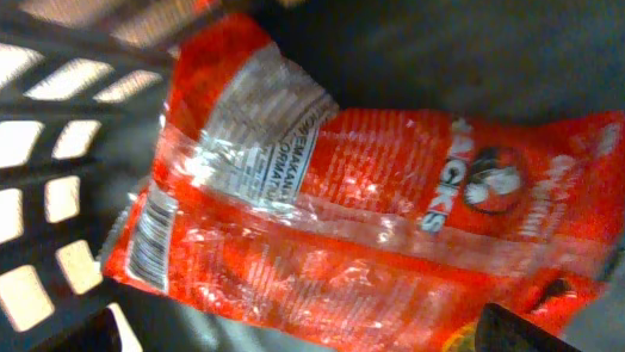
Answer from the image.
Input: What distance separates the spot at pixel 247,189 from the camera?
Output: around 0.104 m
Input: Camera distance of the spot at pixel 174,284?
Output: around 0.125 m
Input: please estimate depth for the spot at pixel 25,7
Output: around 0.070 m
Input: Which is closer to the camera if you compare the spot at pixel 243,44 and the spot at pixel 524,345?
Output: the spot at pixel 524,345
Input: Find the distance between the spot at pixel 296,291 and the camera.
Output: around 0.119 m
Input: distance camera the spot at pixel 402,232
Output: around 0.105 m
Input: Distance from the spot at pixel 402,232 to the spot at pixel 243,44?
Output: around 0.066 m
